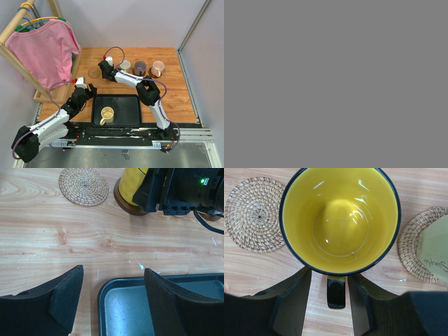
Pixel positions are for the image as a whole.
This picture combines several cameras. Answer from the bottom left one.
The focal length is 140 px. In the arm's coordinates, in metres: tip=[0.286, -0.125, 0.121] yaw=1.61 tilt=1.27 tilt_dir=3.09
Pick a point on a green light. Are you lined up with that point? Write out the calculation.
Green light: at (202, 181)
Where the gripper would land if lowered straight down: (95, 284)
Offset right in the image: about 0.081 m
Offset up in the image: about 0.094 m
Image right, in the arm's axes = (cos(yaw), sin(yaw)) = (cos(1.61), sin(1.61)) = (-0.039, 0.999)
Image up, in the arm's axes = (-sin(yaw), cos(yaw)) = (-0.999, -0.039)
Move = offset right * image right + offset up * image up = 0.081 * (-0.039, 0.999) + 0.094 * (-0.999, -0.039) = (-0.097, 0.077) m
Goal = tip + move = (0.286, -0.125) + (-0.097, 0.077) = (0.189, -0.048) m
Distance to move = sqrt((-0.097)^2 + 0.077^2) = 0.124 m
Lined up (within 0.02 m)? 0.124 >= 0.02, so no
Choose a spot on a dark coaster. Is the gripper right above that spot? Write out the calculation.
Dark coaster: at (128, 205)
Where the gripper would land if lowered straight down: (95, 284)
Offset right in the image: about 0.056 m
Offset up in the image: about 0.182 m
Image right, in the arm's axes = (cos(yaw), sin(yaw)) = (cos(1.61), sin(1.61)) = (-0.039, 0.999)
Image up, in the arm's axes = (-sin(yaw), cos(yaw)) = (-0.999, -0.039)
Move = offset right * image right + offset up * image up = 0.056 * (-0.039, 0.999) + 0.182 * (-0.999, -0.039) = (-0.184, 0.049) m
Goal = tip + move = (0.286, -0.125) + (-0.184, 0.049) = (0.102, -0.076) m
Distance to move = sqrt((-0.184)^2 + 0.049^2) = 0.190 m
Lined up (within 0.02 m)? 0.190 >= 0.02, so no
